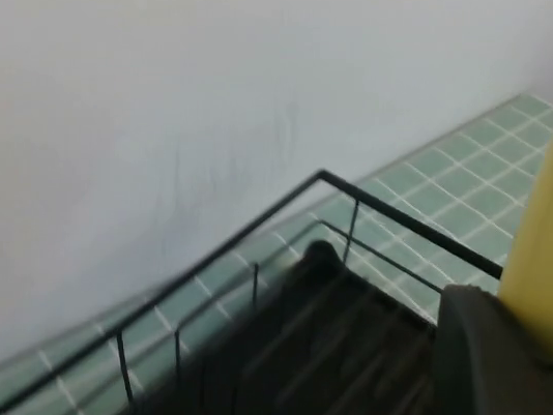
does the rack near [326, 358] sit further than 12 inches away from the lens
yes
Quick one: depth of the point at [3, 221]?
15.8 inches
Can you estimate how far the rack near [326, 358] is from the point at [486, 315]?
16.1 inches
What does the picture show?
A black wire rack with a dark interior stands on a green tiled surface beside a plain white wall, with a blurry yellow object at the right edge.
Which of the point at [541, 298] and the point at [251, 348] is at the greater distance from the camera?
the point at [251, 348]
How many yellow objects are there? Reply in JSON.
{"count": 1}
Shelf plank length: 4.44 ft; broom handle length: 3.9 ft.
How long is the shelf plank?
The shelf plank is 4.44 ft long.
